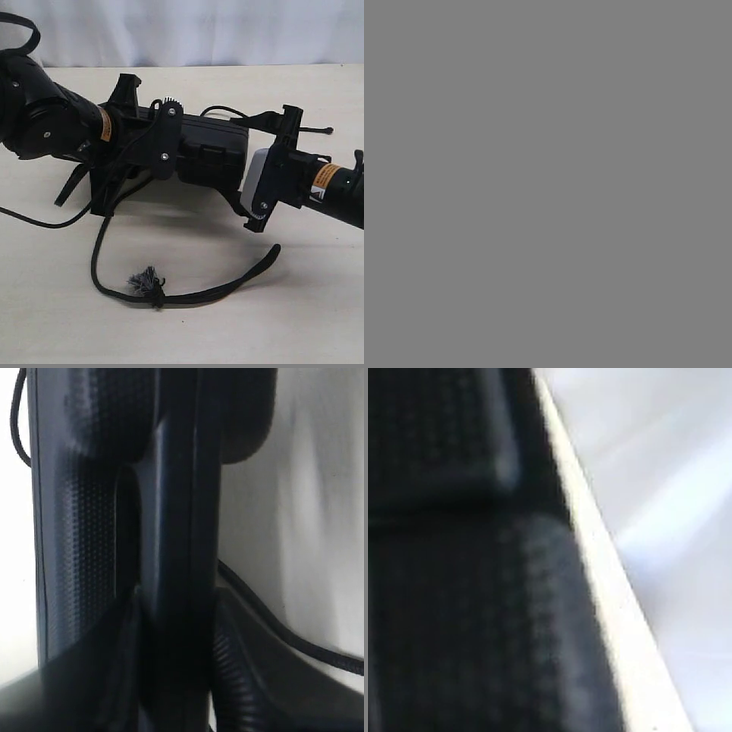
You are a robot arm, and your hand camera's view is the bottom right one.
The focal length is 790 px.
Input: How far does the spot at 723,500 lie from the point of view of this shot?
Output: Maybe 20.1 inches.
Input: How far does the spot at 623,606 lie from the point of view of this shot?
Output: Maybe 20.4 inches.
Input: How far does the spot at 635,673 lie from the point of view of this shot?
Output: Maybe 18.9 inches.
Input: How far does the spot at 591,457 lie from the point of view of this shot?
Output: Maybe 22.1 inches.
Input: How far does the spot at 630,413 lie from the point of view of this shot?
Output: Maybe 21.5 inches.
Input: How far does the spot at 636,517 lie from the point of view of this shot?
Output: Maybe 21.2 inches.
